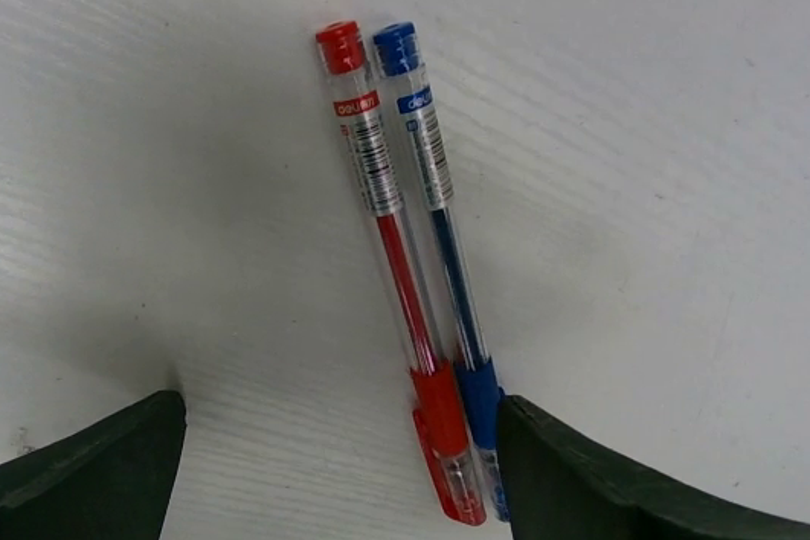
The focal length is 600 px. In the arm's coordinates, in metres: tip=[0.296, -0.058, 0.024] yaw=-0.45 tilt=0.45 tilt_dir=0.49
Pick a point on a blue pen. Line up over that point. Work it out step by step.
Blue pen: pixel (397, 43)
Spot straight below the gripper: (328, 384)
Offset right in the image ≈ 0.014 m
Offset up in the image ≈ 0.081 m
Image right, in the arm's axes = (cos(yaw), sin(yaw)) = (cos(-0.45), sin(-0.45)) = (0.900, -0.435)
Image up, in the arm's axes = (-sin(yaw), cos(yaw)) = (0.435, 0.900)
Move = offset right × image right + offset up × image up = 0.014 × (0.900, -0.435) + 0.081 × (0.435, 0.900) = (0.048, 0.067) m
Goal = tip + move = (0.296, -0.058) + (0.048, 0.067) = (0.344, 0.009) m
Distance to move = √(0.048² + 0.067²) = 0.082 m
Already lined up (within 0.02 m)? 0.082 ≥ 0.02, so no
